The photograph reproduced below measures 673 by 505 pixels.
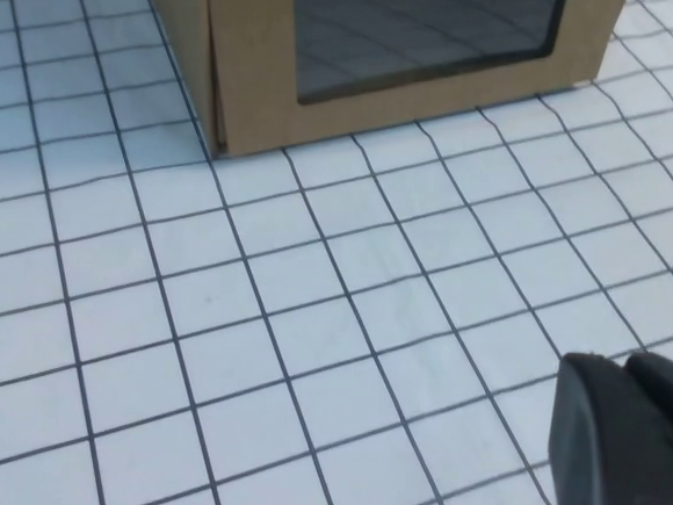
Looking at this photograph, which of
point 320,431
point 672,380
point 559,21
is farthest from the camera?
point 559,21

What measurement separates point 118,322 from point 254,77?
0.158 metres

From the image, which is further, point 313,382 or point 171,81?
point 171,81

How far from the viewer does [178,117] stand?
0.482 meters

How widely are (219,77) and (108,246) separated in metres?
0.117

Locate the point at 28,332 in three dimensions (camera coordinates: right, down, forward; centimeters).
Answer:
(-16.2, 4.2, 37.8)

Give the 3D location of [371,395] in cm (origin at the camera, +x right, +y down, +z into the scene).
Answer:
(1.8, 7.4, 36.6)

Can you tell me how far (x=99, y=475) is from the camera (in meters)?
0.334

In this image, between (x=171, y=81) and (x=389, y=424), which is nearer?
(x=389, y=424)

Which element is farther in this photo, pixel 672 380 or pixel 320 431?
pixel 320 431

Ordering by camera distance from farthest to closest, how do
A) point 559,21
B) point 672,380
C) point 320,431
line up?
point 559,21
point 320,431
point 672,380

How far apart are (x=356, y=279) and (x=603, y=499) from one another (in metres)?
0.335

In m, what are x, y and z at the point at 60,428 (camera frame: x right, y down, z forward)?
(-0.133, 0.085, 0.347)

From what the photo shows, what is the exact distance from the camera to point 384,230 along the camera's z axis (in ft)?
1.421

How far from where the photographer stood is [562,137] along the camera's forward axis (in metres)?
0.489

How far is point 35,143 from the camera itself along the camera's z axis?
1.510ft

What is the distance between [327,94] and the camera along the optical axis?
444 millimetres

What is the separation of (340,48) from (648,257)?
22.5 cm

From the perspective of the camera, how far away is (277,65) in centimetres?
41.1

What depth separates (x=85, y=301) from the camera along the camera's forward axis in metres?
0.391

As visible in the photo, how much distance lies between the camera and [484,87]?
0.487 m

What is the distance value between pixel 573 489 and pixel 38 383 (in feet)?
1.041

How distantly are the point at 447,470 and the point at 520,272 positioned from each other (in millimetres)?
132
